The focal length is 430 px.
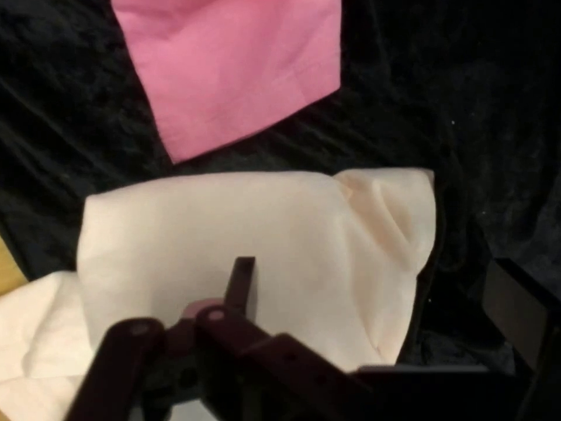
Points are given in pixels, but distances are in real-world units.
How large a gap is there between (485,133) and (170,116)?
0.154 meters

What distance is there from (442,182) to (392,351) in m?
0.082

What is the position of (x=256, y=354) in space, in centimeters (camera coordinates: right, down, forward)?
(-0.5, 3.1, 9.1)

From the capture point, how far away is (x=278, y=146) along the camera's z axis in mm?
203

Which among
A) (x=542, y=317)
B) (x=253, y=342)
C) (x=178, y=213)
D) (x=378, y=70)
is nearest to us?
(x=253, y=342)

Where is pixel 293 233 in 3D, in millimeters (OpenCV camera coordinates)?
(5, 9, 177)

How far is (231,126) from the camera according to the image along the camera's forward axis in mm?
196

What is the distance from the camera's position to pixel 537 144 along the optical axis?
216 millimetres

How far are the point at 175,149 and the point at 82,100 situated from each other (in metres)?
0.048

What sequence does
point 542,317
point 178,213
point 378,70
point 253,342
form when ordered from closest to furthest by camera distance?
point 253,342 < point 542,317 < point 178,213 < point 378,70

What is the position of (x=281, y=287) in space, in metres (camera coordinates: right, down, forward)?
(0.000, 0.031, 0.172)

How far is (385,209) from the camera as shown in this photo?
0.191 m

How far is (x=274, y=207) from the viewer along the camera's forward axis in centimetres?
17.9

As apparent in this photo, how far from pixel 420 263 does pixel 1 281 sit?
205 millimetres

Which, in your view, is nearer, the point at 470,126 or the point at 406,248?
the point at 406,248

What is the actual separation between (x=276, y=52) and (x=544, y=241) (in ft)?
0.561

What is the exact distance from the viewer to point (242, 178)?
0.593 feet

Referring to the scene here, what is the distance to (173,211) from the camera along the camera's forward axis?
17.3 centimetres

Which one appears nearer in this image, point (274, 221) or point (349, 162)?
point (274, 221)

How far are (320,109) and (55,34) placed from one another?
123mm

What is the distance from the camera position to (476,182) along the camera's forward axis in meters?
0.215

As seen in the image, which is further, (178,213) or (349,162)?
(349,162)

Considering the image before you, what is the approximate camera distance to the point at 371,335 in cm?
18.0
